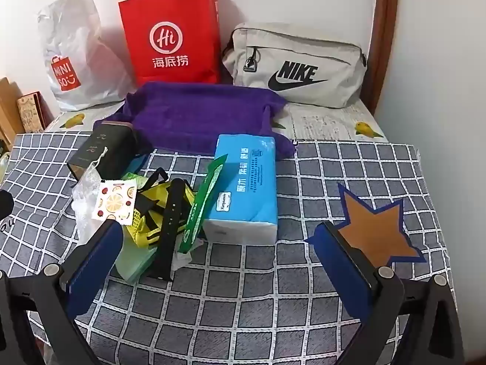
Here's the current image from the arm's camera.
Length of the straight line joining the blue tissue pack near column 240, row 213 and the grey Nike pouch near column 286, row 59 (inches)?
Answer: about 15.4 inches
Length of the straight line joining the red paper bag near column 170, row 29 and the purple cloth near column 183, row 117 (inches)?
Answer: about 8.8 inches
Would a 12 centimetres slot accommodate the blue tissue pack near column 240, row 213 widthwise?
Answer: yes
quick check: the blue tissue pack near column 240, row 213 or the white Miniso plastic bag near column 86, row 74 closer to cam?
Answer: the blue tissue pack
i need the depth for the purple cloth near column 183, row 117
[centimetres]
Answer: about 49.6 centimetres
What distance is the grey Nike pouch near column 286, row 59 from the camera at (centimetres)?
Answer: about 48.0 centimetres
